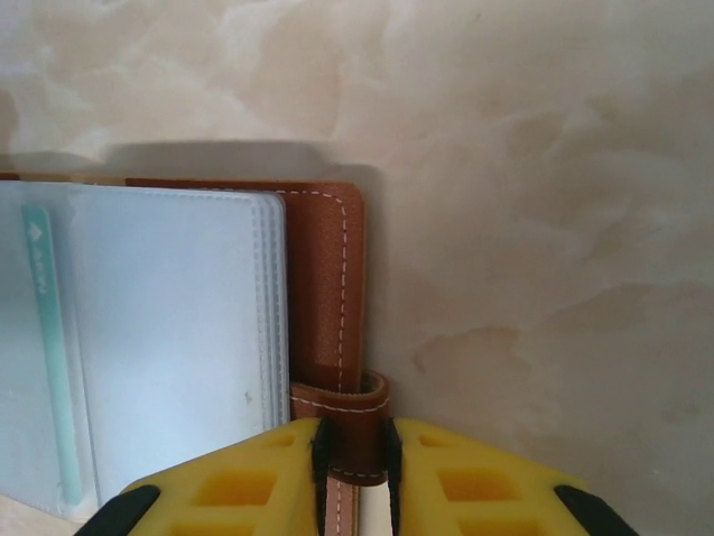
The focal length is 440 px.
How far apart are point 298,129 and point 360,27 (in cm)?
2.3

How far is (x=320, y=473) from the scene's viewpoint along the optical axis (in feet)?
0.282

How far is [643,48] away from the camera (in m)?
0.072

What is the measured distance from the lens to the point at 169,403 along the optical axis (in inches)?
4.00

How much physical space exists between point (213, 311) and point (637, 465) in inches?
3.49

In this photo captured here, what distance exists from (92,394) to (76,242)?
0.128 feet

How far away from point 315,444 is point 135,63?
9.7 cm

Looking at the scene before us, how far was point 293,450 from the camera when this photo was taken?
0.075 metres

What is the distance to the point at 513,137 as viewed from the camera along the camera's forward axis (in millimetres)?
81

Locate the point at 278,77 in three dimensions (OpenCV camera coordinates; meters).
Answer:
(-0.017, -0.041, 0.094)

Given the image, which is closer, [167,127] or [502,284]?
[502,284]

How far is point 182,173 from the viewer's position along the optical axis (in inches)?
4.20

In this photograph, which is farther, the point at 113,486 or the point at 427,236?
the point at 113,486

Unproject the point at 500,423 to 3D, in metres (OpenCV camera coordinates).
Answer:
(0.030, 0.032, 0.090)

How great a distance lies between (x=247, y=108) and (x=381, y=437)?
77 mm

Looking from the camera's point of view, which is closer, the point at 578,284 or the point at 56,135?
the point at 578,284

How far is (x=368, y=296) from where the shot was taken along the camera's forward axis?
9.6 centimetres

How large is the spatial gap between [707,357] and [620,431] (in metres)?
0.020

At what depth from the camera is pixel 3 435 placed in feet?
0.421

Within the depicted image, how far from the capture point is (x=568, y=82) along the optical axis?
76 millimetres

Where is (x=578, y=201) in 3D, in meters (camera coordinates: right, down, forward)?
(0.040, -0.012, 0.079)
